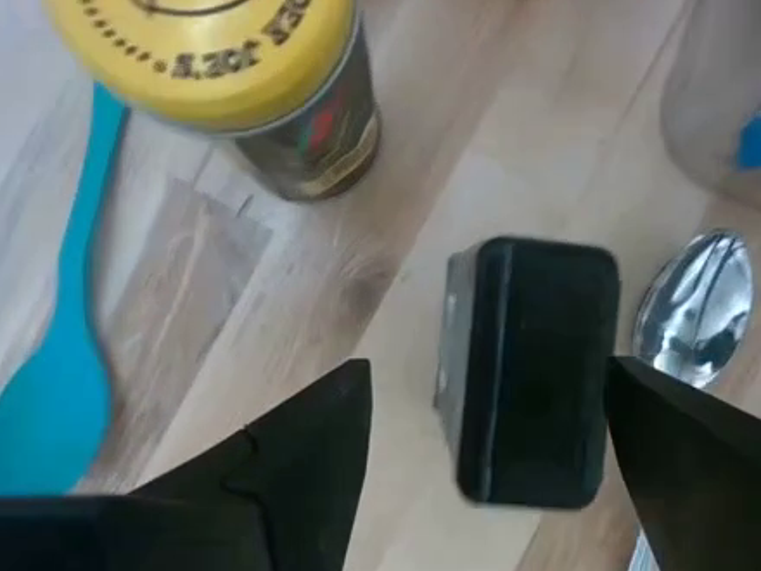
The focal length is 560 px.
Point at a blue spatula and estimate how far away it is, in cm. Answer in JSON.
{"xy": [49, 419], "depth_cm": 18.0}
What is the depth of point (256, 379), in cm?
19.3
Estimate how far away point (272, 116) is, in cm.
9.6
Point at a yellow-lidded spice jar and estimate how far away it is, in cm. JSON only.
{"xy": [225, 47], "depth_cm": 8.7}
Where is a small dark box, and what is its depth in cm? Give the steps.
Position in the image: (533, 289)
Edges: (512, 505), (536, 241)
Size in the image = √((536 − 512)² + (505 − 241)²) = 265 px
True size ≈ 5.5 cm
Depth = focal length × true size ÷ size in the image = 560 × 5.5 ÷ 265 = 11.6 cm
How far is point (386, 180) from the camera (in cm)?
19.6
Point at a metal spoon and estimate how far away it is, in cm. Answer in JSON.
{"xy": [697, 300], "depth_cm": 18.2}
